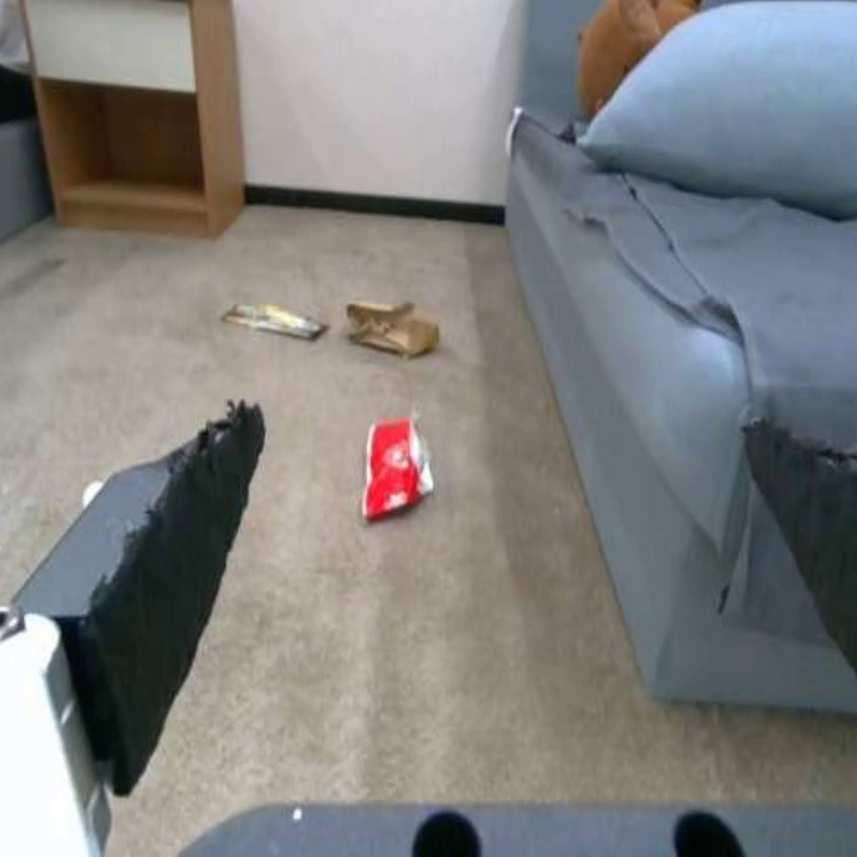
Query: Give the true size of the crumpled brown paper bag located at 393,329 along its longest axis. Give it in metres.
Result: ~0.176 m.
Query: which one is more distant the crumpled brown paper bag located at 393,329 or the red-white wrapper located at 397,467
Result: The crumpled brown paper bag.
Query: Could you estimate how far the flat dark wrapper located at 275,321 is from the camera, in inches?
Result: ~46.6 in.
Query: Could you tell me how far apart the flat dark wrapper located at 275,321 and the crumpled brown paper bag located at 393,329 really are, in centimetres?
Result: ~25.3 cm.
